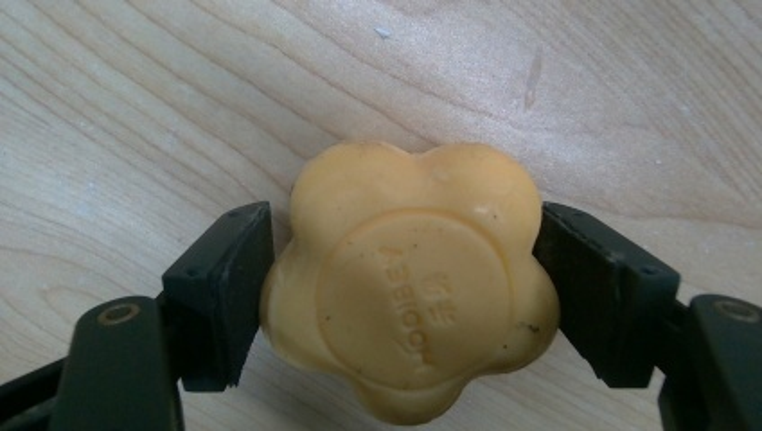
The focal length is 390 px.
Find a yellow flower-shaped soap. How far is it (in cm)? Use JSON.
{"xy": [410, 300], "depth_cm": 6.4}
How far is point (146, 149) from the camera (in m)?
0.100
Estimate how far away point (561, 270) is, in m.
0.080
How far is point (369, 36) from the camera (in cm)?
9.5
